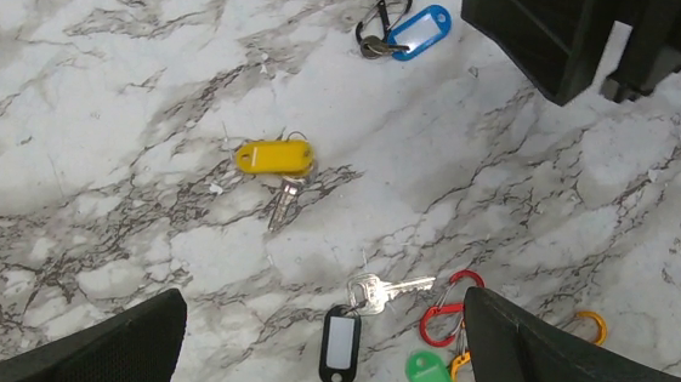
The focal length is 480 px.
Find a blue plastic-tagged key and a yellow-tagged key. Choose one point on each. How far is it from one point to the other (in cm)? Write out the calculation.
Blue plastic-tagged key: at (429, 27), depth ≈ 31.9 cm
Yellow-tagged key: at (261, 155), depth ≈ 29.5 cm
Difference in the image plane ≈ 14.2 cm
Depth difference = 31.9 − 29.5 = 2.4 cm
Total distance = √(difference in the image plane² + depth difference²) = √(14.2² + 2.4²) = 14.4 cm
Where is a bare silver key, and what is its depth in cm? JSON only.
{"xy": [376, 294], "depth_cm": 28.7}
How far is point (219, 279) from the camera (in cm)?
28.8
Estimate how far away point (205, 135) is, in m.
0.30
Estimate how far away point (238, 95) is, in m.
0.31
